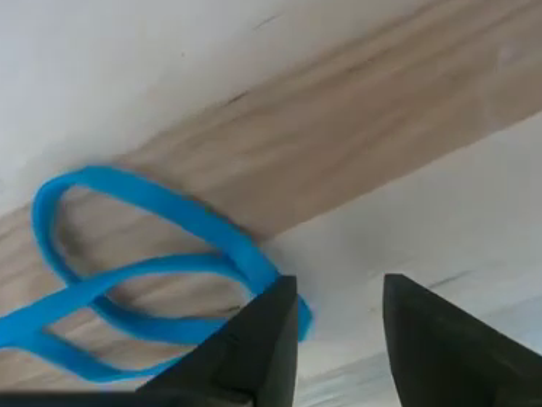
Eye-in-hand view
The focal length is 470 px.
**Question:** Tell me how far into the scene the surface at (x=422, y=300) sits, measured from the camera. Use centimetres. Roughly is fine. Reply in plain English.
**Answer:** The camera is separated from the surface at (x=422, y=300) by 9 centimetres.

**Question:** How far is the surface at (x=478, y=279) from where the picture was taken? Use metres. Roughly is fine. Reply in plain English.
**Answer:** The camera is separated from the surface at (x=478, y=279) by 0.11 metres.

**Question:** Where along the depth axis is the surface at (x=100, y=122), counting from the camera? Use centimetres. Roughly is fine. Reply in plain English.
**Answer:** The surface at (x=100, y=122) sits 11 centimetres from the camera.

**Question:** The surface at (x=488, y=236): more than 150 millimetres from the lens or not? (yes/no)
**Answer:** No

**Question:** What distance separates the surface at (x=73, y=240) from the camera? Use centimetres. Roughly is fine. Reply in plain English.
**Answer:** From the lens, the surface at (x=73, y=240) is about 12 centimetres away.

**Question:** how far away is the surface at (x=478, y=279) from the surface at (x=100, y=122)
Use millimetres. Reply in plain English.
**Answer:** Between the surface at (x=100, y=122) and the surface at (x=478, y=279), the distance is 94 millimetres.

